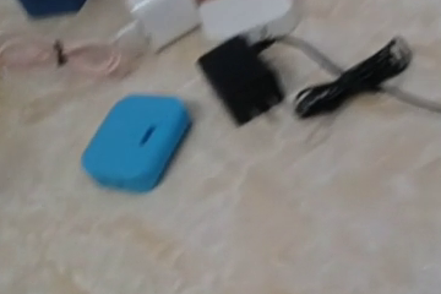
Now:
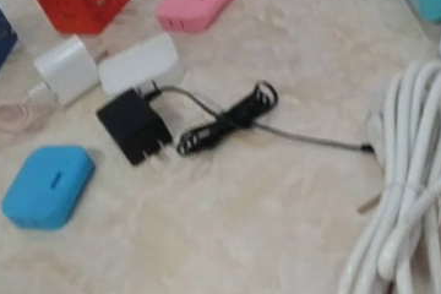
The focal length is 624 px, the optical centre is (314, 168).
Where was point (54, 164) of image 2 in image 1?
[145, 117]
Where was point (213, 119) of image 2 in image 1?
[334, 78]
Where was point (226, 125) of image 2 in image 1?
[348, 86]
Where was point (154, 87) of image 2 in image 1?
[265, 36]
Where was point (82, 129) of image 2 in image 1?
[177, 78]
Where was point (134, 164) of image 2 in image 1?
[239, 123]
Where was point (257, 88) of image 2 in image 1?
[389, 46]
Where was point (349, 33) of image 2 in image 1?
out of view
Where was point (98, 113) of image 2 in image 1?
[200, 61]
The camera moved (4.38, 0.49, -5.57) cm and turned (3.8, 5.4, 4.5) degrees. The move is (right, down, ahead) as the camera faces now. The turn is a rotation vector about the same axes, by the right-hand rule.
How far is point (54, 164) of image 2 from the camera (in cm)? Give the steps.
Same point in image 1: (145, 117)
Lens distortion: too large to triangulate
Depth by eye ~ 42.9 cm
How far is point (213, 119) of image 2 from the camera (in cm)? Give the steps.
Same point in image 1: (334, 78)
Lens distortion: small
Without the rotation = (334, 78) rotated by (-3.8, -5.4, -4.5) degrees = (270, 121)
Disparity in x = 270 - 213 = 57 px
Pixels from centre = 270 - 314 = -44 px
Depth = (focal length * move right - pixels from centre * move ahead) / disparity = (624 * 4.38 - (-44) * (-5.57)) / 57 = (2733.12 - 245.08) / 57 = 2488.04 / 57 = 43.6 cm
